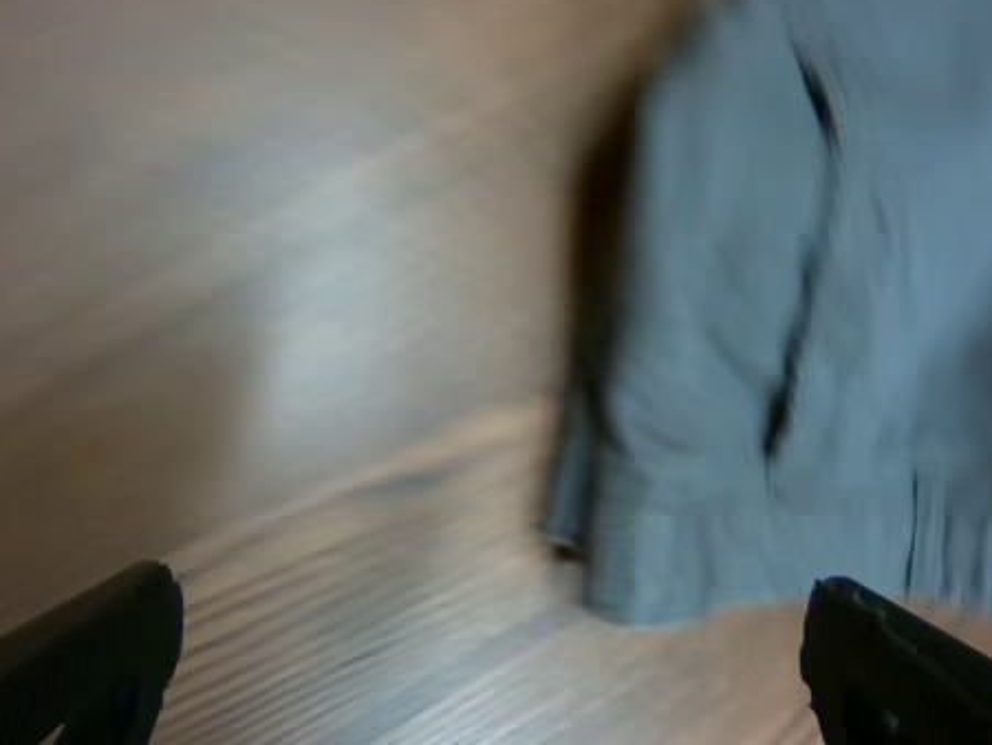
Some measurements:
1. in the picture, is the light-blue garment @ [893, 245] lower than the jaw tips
No.
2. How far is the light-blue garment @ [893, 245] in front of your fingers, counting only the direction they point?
0.183 m.
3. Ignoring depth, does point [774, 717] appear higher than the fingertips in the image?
No.
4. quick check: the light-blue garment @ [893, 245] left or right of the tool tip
Right.
